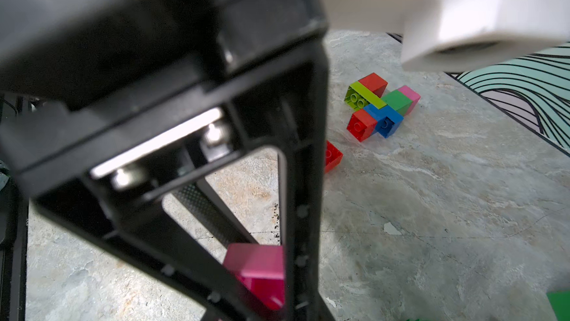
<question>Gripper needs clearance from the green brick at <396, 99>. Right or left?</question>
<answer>left</answer>
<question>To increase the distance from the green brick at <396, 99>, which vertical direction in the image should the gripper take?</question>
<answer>down</answer>
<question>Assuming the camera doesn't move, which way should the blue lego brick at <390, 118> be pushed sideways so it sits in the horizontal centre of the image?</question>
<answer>left</answer>
